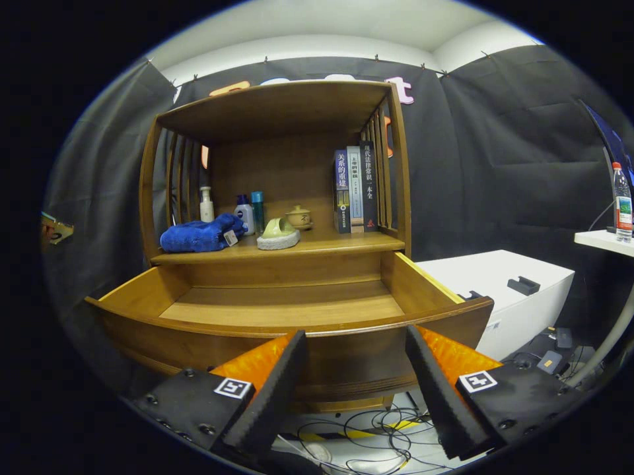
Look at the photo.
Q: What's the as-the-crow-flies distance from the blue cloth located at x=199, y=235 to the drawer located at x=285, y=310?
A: Around 259 mm.
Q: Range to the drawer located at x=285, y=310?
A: Around 394 mm.
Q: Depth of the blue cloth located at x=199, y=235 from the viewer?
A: Around 428 mm.
